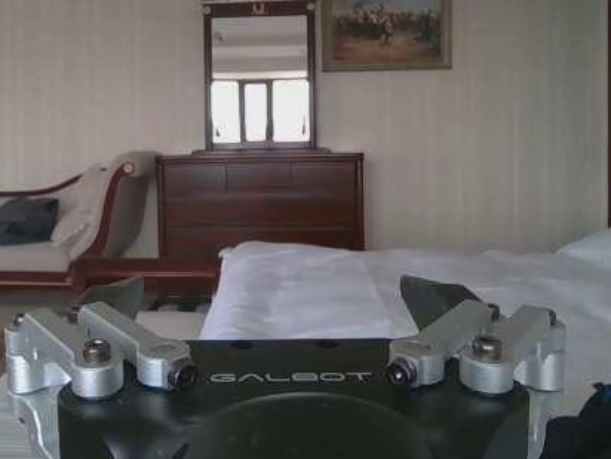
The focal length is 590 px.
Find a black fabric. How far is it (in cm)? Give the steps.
Position in the image: (22, 220)
Endpoints: (19, 198), (19, 244)
Size in pixels = 244 - 198 = 46 px
Physical size ~ 27.1 cm
Distance from the camera = focal length * physical size / size in pixels = 590 * 27.1 / 46 = 347.6 cm
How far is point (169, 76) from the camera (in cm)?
373.9
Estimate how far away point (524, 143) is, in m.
3.607
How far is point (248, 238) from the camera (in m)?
3.246
